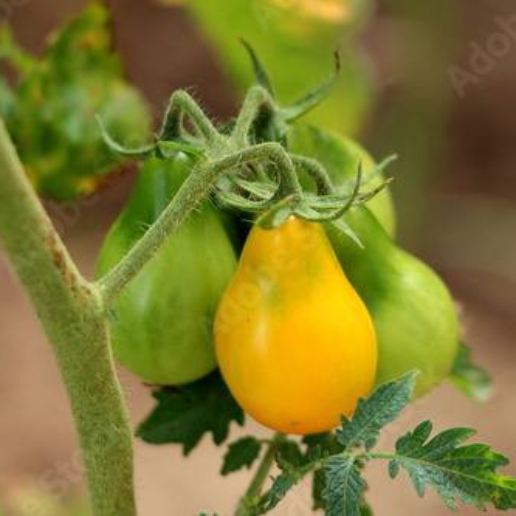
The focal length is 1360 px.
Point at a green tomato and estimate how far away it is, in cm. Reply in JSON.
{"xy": [168, 281], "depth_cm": 29.7}
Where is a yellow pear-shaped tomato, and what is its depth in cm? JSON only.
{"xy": [295, 332], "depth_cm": 29.0}
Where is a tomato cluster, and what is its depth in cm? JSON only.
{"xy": [281, 296], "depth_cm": 29.1}
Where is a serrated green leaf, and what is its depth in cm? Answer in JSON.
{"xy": [460, 470], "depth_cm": 28.0}
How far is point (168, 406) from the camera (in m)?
0.325
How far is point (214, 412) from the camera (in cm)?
32.6
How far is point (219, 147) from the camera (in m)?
0.280
